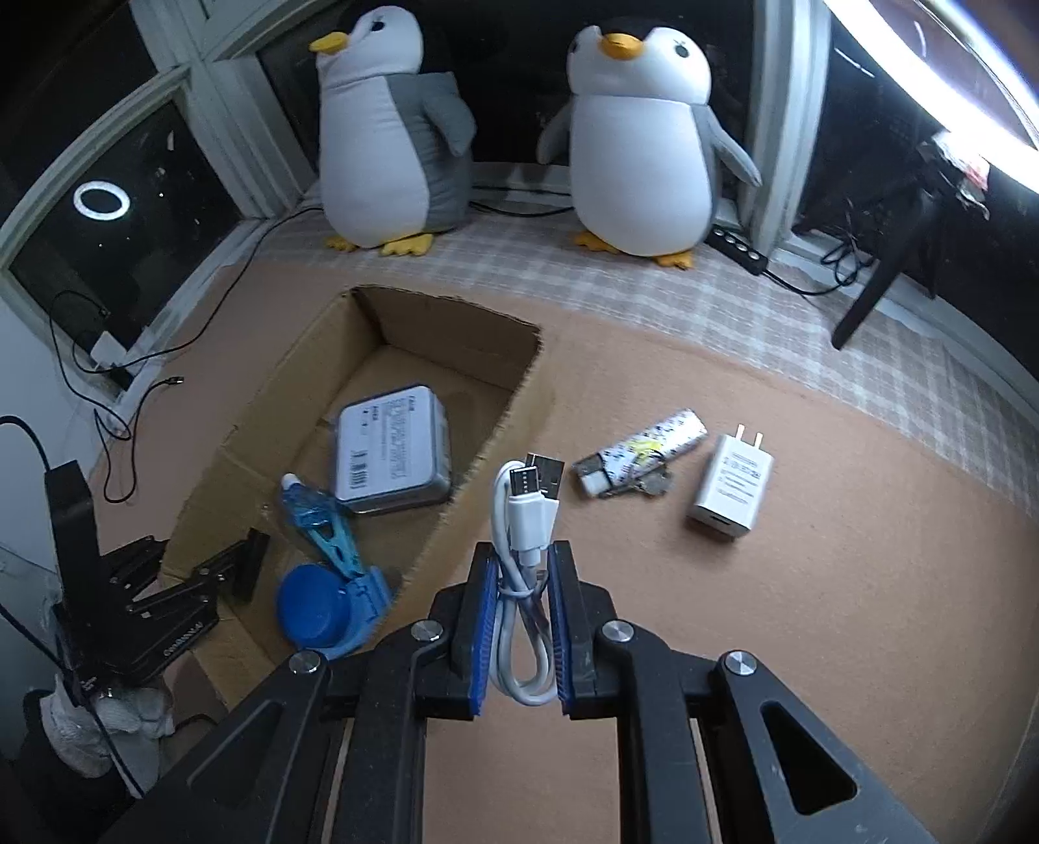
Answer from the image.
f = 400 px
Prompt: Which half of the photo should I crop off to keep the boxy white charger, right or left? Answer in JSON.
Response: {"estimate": "left"}

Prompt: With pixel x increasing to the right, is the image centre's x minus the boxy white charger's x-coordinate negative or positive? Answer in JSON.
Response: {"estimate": "negative"}

